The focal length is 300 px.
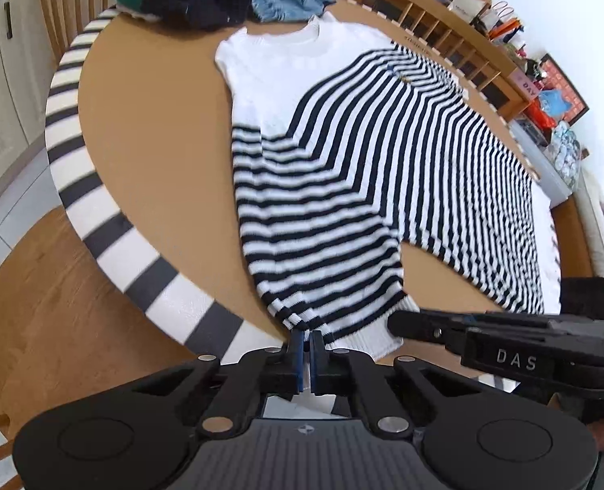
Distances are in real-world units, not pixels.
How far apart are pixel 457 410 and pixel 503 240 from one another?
34.5cm

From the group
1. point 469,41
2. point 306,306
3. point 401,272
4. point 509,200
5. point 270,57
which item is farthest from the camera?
point 469,41

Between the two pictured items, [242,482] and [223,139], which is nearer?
[242,482]

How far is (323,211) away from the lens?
222mm

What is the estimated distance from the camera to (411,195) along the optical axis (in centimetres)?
27.4

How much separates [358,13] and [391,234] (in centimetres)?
62.4

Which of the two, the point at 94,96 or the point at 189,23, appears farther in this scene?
the point at 189,23

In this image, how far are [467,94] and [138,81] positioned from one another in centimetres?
62.6

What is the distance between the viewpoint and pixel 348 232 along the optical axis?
221 millimetres

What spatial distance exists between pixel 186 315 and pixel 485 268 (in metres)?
0.285

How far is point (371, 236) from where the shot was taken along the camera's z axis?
0.744 ft

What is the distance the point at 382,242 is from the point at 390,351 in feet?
0.274

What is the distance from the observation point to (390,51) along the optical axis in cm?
45.4

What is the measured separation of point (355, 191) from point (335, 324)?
0.114 m

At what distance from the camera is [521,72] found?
737 millimetres

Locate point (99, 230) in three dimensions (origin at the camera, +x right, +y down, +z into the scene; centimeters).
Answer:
(-12.8, -1.1, 16.0)

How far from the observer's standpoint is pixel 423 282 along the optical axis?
9.20 inches

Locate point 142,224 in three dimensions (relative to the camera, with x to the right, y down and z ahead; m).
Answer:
(-0.102, -0.015, 0.172)

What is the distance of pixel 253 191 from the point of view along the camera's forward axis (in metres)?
0.204

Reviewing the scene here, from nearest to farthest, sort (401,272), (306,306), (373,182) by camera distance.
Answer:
(306,306) < (401,272) < (373,182)

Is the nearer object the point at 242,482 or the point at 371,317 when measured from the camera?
the point at 242,482

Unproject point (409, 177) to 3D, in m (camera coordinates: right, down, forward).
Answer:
(0.107, -0.069, 0.285)

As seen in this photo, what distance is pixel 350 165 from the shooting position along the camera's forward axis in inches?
10.11
